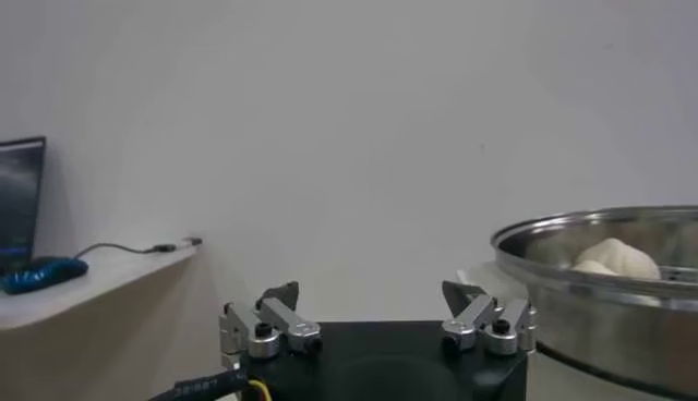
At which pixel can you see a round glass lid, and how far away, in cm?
I can't answer that: there isn't a round glass lid in the photo.
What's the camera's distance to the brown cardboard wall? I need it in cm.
I can't see the brown cardboard wall here.
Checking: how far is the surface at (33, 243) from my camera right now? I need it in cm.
Around 69.2 centimetres.
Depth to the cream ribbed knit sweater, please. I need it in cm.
I can't find the cream ribbed knit sweater in this picture.
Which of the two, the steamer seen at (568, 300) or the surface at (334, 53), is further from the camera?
The surface at (334, 53).
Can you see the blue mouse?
Yes.
